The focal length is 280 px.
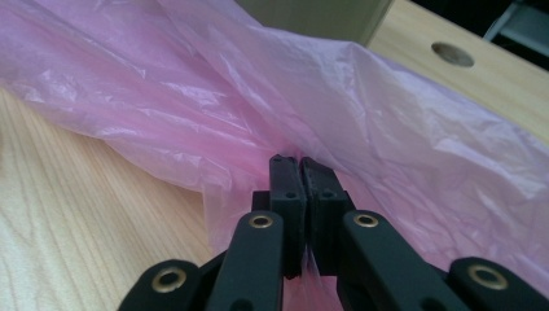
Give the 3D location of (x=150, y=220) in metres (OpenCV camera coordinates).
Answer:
(-0.061, 0.032, 0.138)

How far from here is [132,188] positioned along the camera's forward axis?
14.8cm

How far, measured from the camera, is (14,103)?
16.9 centimetres

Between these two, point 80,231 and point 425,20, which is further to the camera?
point 425,20

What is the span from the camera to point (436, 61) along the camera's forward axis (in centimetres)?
29.7

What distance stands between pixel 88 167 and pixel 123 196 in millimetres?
27

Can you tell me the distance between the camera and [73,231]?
0.13 m

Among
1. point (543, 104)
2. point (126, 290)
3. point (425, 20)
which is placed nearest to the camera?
point (126, 290)

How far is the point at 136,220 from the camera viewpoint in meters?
0.14

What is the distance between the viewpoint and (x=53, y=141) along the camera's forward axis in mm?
156

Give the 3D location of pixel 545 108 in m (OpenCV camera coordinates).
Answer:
(0.267, -0.046, 0.275)

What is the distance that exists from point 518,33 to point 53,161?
6.581 ft

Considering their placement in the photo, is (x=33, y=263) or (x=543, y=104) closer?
(x=33, y=263)

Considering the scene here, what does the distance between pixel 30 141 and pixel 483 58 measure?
424mm

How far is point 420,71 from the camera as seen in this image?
0.28 meters

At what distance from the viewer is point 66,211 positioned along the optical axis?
5.28 inches
